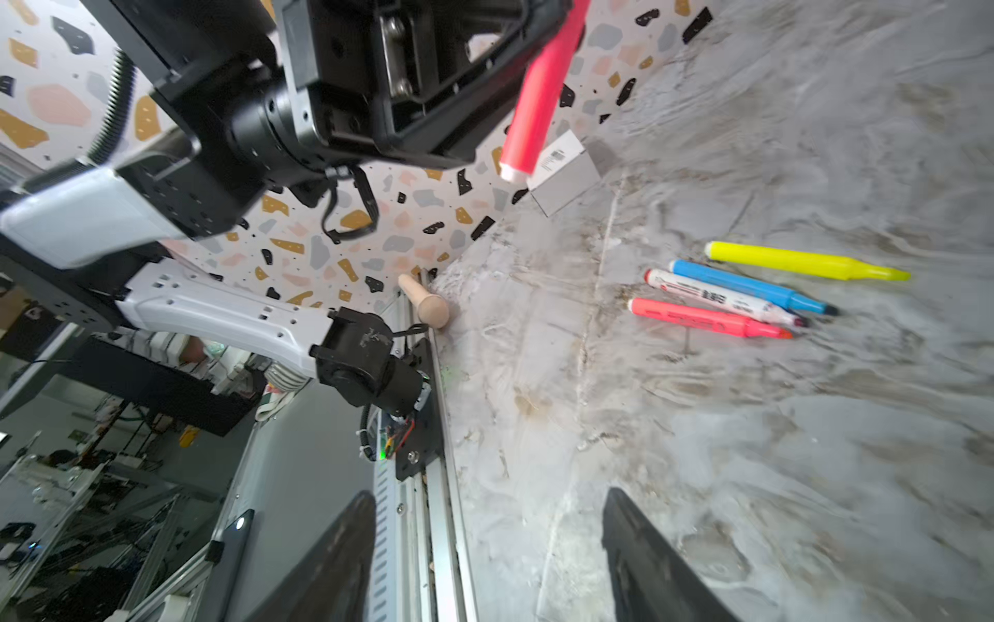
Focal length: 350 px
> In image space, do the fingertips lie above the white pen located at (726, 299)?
no
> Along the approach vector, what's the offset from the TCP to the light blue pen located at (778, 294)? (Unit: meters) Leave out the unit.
0.171
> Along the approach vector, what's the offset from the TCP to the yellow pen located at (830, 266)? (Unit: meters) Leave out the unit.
0.171
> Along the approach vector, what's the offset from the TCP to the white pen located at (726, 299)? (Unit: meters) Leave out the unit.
0.188
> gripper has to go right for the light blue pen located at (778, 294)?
yes
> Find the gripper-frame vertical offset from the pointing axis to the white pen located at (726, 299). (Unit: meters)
down 0.029
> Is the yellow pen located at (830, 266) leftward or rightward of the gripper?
right
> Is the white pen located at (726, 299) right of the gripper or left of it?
right
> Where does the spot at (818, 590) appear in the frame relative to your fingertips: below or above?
below
